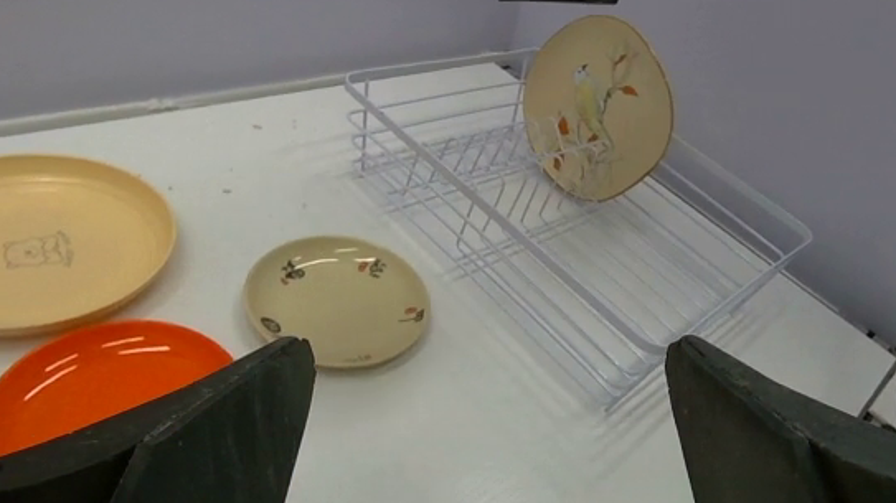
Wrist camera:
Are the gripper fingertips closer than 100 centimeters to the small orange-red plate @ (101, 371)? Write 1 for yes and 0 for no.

1

